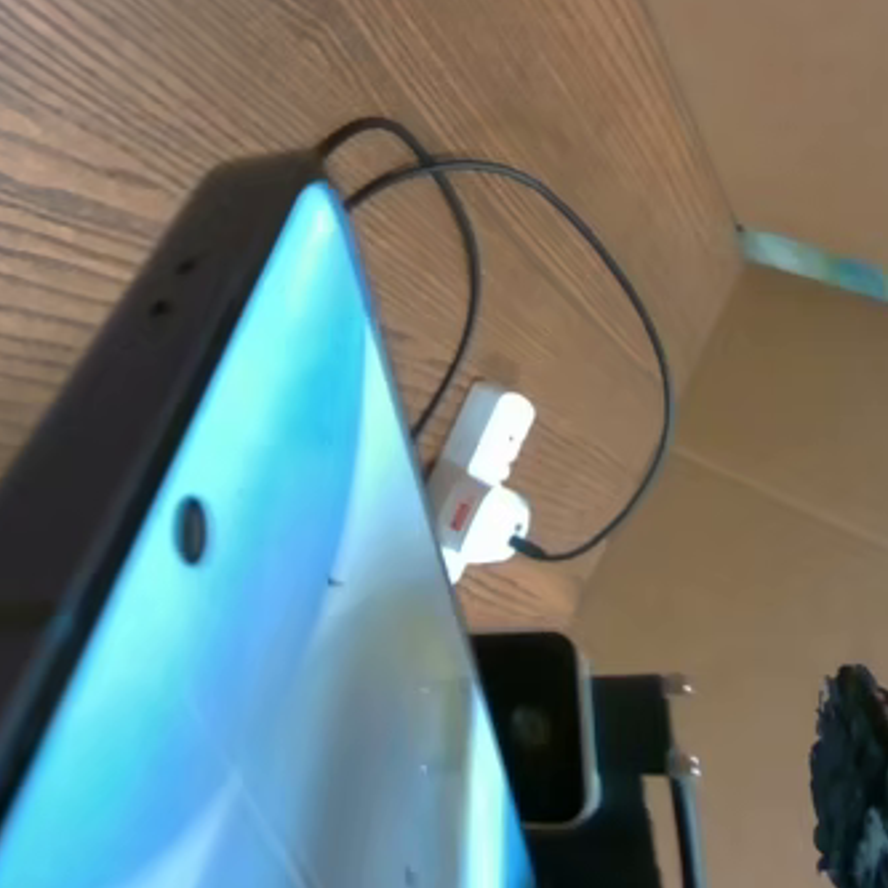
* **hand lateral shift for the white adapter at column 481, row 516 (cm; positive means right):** +3.9
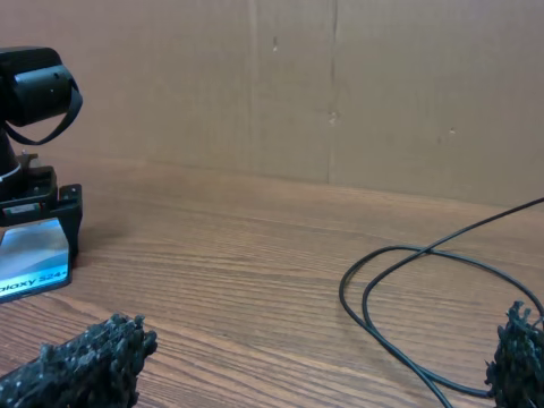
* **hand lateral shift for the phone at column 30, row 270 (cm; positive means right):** -32.2
